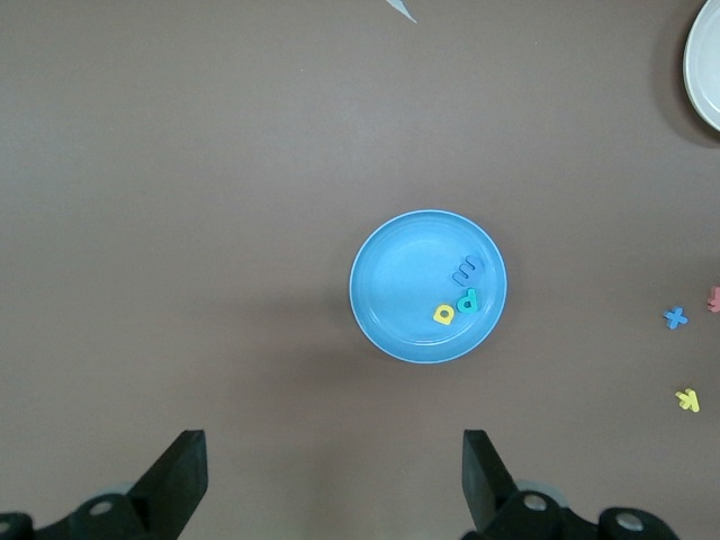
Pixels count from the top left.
Q1. Determine the lateral and vertical displacement of the end effector required to align it with the blue plate seen at (421, 263) in the gripper's frame.
A1. 84 mm to the right, then 42 mm up

Q2. How far past the fingertips, in the pointing direction, is the blue plate seen at (421, 263)?
A2. 401 mm

